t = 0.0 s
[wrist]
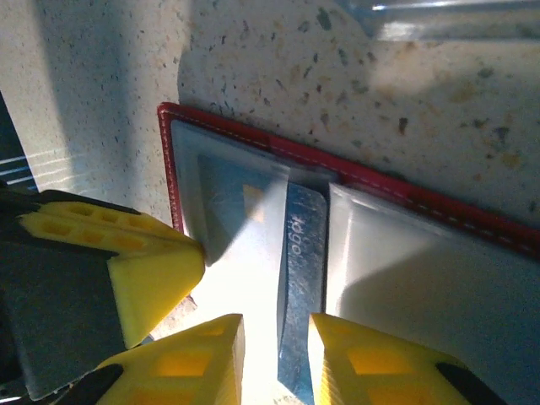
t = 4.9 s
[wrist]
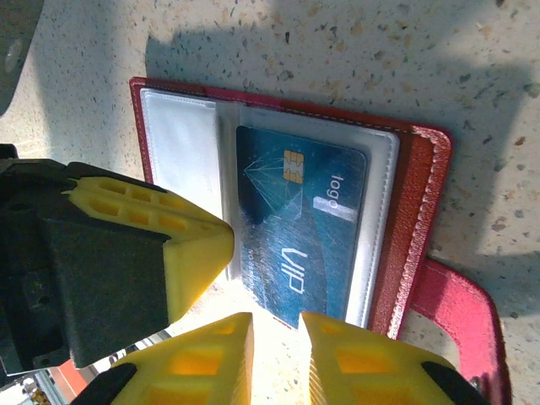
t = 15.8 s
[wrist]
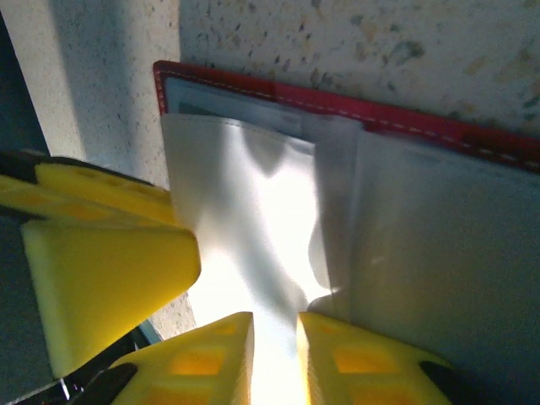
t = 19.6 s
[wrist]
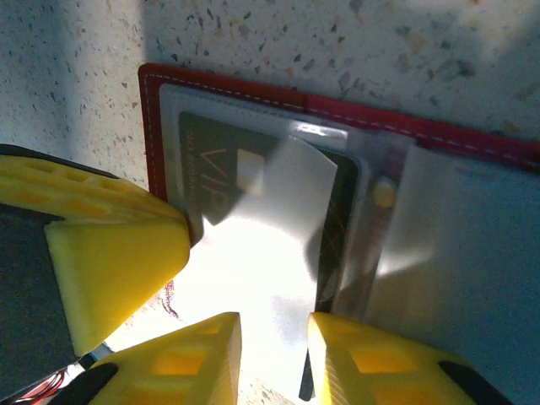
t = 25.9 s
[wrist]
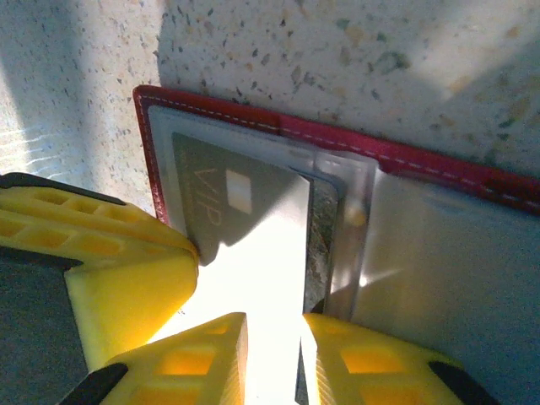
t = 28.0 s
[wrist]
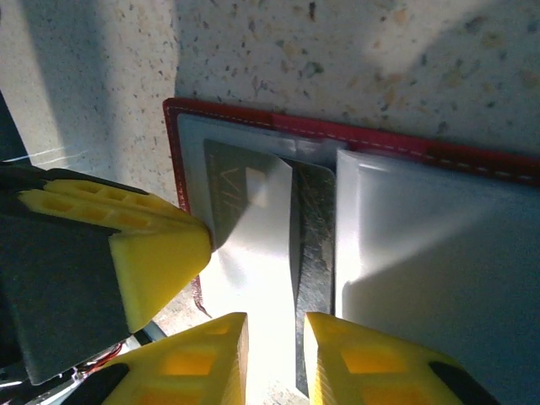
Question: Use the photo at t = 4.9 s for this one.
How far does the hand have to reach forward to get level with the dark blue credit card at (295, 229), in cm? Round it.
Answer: 4 cm.

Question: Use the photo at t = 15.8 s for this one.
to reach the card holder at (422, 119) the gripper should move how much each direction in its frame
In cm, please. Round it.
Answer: Right 2 cm, up 6 cm, back 1 cm.

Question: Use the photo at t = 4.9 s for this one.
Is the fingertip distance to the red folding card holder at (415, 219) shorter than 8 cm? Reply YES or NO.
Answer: YES.

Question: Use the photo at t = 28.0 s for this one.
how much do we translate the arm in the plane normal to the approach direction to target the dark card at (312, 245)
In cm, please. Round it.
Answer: Right 1 cm, up 2 cm.

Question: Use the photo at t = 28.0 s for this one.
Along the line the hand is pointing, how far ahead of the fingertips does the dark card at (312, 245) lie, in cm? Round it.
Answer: 1 cm.

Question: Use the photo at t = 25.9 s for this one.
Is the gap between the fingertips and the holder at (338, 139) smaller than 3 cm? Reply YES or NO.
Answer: NO.

